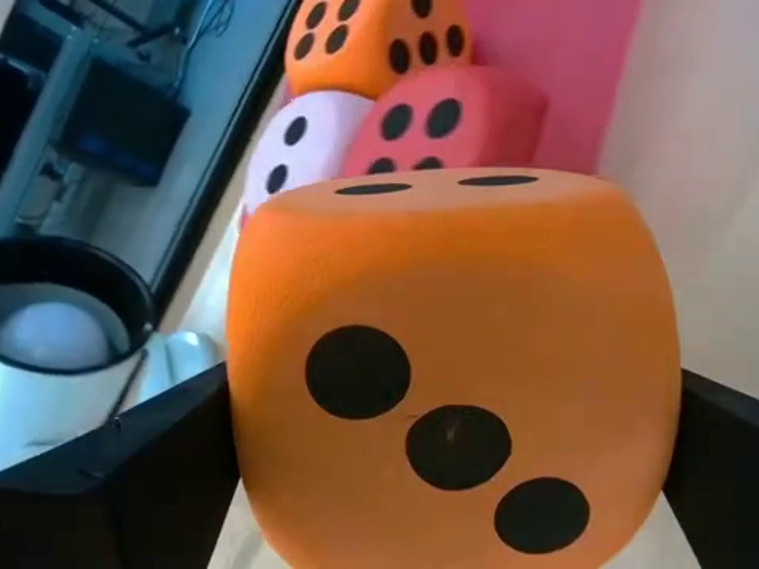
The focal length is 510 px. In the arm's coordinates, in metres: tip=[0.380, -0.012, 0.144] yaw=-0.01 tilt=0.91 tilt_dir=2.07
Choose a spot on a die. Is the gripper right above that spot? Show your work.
Die: pixel (453, 362)
Going straight down, the gripper lands at: (433, 378)
Offset right in the picture ~ 0.019 m
Offset up in the picture ~ -0.006 m, ignoring height (the point only appears above the landing spot because of the viewpoint)
Picture right, in the arm's axes = (cos(yaw), sin(yaw)) = (cos(-0.01), sin(-0.01)) = (1.000, -0.010)
Picture up, in the arm's axes = (-sin(yaw), cos(yaw)) = (0.010, 1.000)
Move = offset right * picture right + offset up * picture up = 0.019 * (1.000, -0.010) + (-0.006) * (0.010, 1.000) = (0.019, -0.006) m
Target = tip + move = (0.380, -0.012) + (0.019, -0.006) = (0.399, -0.018) m
Distance to move = sqrt(0.019**2 + (-0.006)**2) = 0.01992 m
Lined up (within 0.02 m)? 0.01992 < 0.02, so yes
